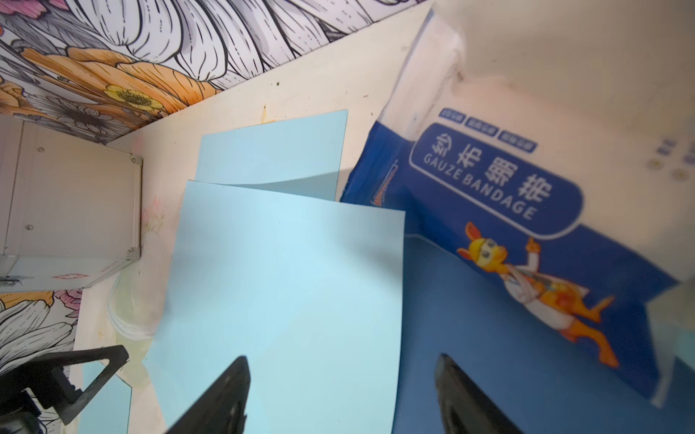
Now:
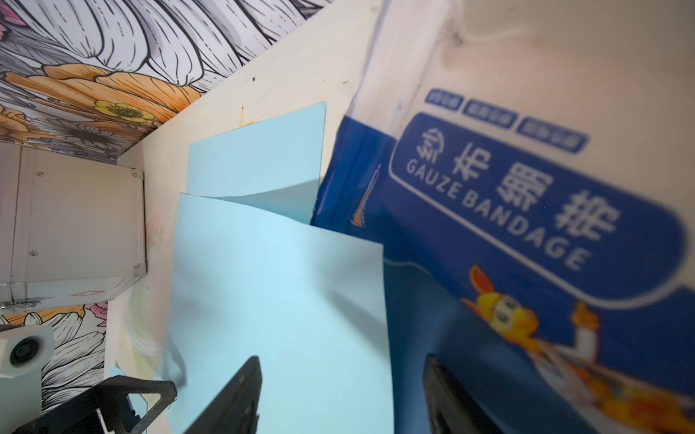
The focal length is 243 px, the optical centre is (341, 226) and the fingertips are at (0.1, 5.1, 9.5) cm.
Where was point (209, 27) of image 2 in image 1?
[244, 35]
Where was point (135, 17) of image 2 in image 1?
[178, 18]
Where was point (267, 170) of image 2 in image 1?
[287, 162]
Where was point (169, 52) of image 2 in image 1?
[199, 50]
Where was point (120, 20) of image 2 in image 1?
[163, 18]
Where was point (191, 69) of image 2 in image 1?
[215, 67]
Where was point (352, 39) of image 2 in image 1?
[373, 64]
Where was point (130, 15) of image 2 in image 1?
[174, 16]
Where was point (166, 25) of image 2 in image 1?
[204, 28]
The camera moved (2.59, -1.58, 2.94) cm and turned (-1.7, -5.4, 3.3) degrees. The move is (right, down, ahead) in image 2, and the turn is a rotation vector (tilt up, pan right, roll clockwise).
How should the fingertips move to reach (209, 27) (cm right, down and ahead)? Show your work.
In image 1: (244, 35)
Lens distortion: small
Without the rotation = (244, 35) rotated by (1.7, 5.4, -3.3) degrees = (257, 35)
Parallax in x = 257 - 209 = 48 px
Pixels from centre = 257 - 341 = -84 px
Depth = (focal length · move right - pixels from centre · move ahead) / parallax = (243 · 2.59 - (-84) · 2.94) / 48 = (629.37 - (-246.96)) / 48 = 876.33 / 48 = 18.3 cm
Right of the camera ≈ -9.9 cm
Down from the camera ≈ -14.0 cm
From the fingertips = (right, down, depth) - fingertips = (-9.9, -14.0, 18.3) - (0.1, 5.1, 9.5) = (-10.0, -19.1, 8.8) cm
Would closing now pinch that exact spot? no
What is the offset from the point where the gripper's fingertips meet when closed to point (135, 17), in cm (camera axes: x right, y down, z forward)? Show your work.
In image 1: (178, 18)
Lens distortion: small
Without the rotation = (178, 18) rotated by (1.7, 5.4, -3.3) degrees = (195, 27)
Parallax in x = 195 - 135 = 60 px
Pixels from centre = 195 - 341 = -146 px
Depth = (focal length · move right - pixels from centre · move ahead) / parallax = (243 · 2.59 - (-146) · 2.94) / 60 = (629.37 - (-429.24)) / 60 = 1058.61 / 60 = 17.6 cm
Right of the camera ≈ -14.8 cm
Down from the camera ≈ -14.1 cm
From the fingertips = (right, down, depth) - fingertips = (-14.8, -14.1, 17.6) - (0.1, 5.1, 9.5) = (-14.9, -19.2, 8.1) cm
Would closing now pinch that exact spot? no
